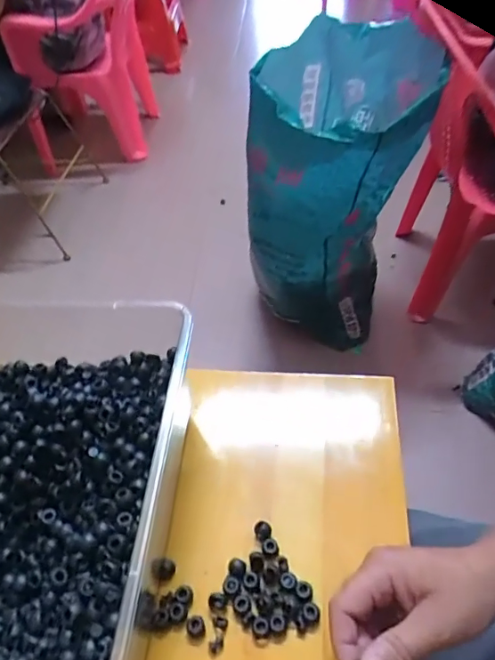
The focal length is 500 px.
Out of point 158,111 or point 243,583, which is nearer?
point 243,583

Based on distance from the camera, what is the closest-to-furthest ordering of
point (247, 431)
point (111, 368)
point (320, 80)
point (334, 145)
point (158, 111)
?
point (111, 368) < point (247, 431) < point (334, 145) < point (320, 80) < point (158, 111)

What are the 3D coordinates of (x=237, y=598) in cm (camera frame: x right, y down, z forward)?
(-0.8, 22.3, 41.8)

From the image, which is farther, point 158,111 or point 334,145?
point 158,111

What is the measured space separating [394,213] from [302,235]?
0.444 meters

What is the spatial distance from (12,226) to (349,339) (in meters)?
1.018

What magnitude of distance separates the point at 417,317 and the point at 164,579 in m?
0.976

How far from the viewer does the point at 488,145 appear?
3.516ft

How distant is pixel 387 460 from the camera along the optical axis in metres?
0.582

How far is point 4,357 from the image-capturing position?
2.172 meters

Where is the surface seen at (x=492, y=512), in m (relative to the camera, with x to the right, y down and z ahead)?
(0.528, 0.394, 1.086)

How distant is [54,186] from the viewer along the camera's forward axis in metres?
1.791

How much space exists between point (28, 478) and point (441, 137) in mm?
960

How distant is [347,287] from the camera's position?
109.1 centimetres

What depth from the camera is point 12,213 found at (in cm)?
143.8

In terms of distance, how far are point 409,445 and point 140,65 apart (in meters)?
1.558

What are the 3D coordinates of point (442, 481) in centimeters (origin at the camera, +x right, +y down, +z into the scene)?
(42.1, 32.9, 109.2)

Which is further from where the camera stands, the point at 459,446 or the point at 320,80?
the point at 459,446

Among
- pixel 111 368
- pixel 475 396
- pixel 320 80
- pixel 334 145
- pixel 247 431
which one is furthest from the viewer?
pixel 475 396

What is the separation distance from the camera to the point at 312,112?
3.207ft

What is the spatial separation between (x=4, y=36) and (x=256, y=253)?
1058 millimetres

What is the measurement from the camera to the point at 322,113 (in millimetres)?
990

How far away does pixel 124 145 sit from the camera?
1.778 m
